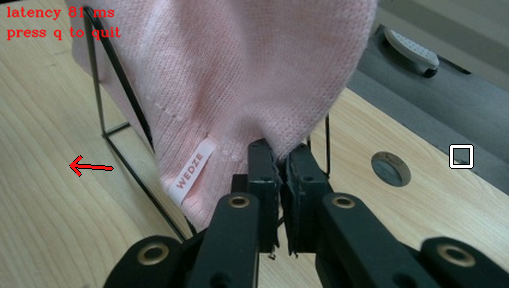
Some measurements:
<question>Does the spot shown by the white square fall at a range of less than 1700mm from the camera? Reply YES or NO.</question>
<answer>YES</answer>
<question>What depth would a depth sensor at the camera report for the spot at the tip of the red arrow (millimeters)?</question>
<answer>roughly 252mm</answer>
